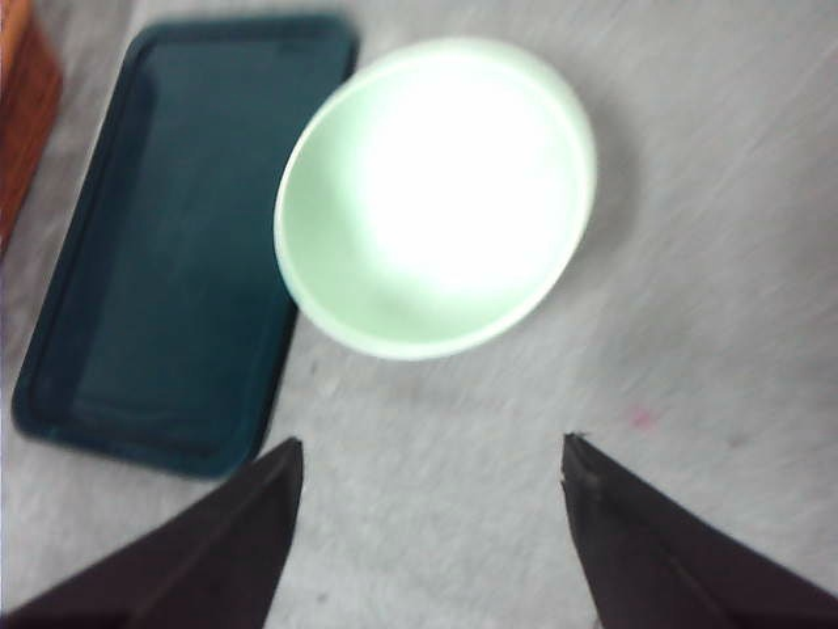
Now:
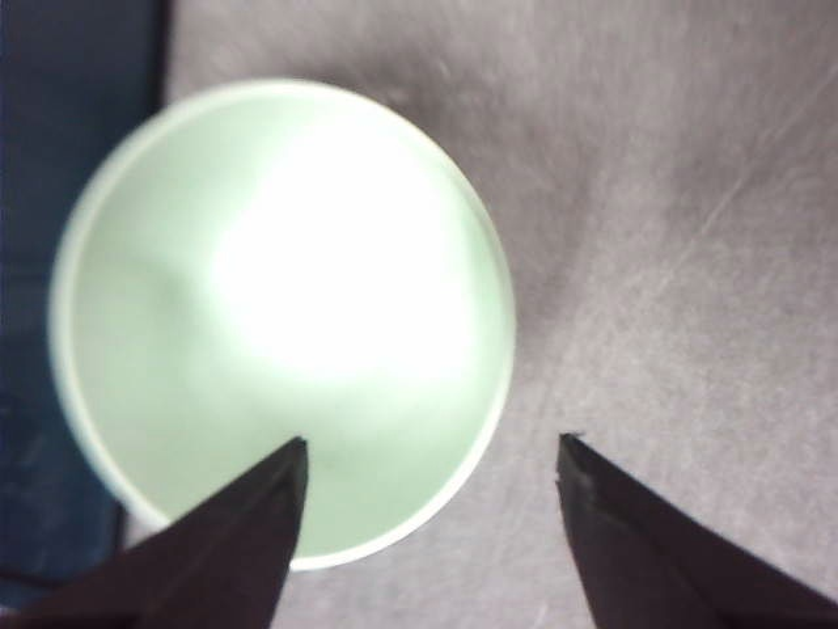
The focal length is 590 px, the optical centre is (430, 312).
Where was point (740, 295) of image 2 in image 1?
[761, 218]
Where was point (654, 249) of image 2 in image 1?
[693, 189]
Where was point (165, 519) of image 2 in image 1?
[331, 329]
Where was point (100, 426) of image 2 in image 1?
[293, 270]
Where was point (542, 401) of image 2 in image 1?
[609, 300]
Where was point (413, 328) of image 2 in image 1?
[509, 251]
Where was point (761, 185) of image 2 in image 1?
[769, 144]
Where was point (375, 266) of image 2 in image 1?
[483, 209]
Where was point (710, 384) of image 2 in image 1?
[742, 283]
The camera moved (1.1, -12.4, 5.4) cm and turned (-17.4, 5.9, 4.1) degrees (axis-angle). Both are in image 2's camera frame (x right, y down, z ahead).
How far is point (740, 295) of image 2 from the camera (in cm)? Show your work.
Same point in image 1: (761, 218)
Lens distortion: small
With the camera's turn undone = (761, 218) rotated by (17.4, -5.9, -4.1) degrees = (700, 6)
Shift in y = 6 - 295 = -289 px
Pixels from centre = 6 - 312 = -306 px
Depth = (focal length · move down - pixels from centre · move ahead) / shift = (590 · (-12.4) - (-306) · 5.4) / (-289) = (-7316 - (-1652.4)) / (-289) = -5663.6 / (-289) = 19.6 cm
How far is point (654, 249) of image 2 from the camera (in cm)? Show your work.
Same point in image 1: (693, 189)
Lens distortion: small
With the camera's turn undone = (693, 189) rotated by (17.4, -5.9, -4.1) degrees = (633, -26)
Shift in y = -26 - 249 = -275 px
Pixels from centre = -26 - 312 = -338 px
Depth = (focal length · move down - pixels from centre · move ahead) / shift = (590 · (-12.4) - (-338) · 5.4) / (-275) = (-7316 - (-1825.2)) / (-275) = -5490.8 / (-275) = 20.0 cm
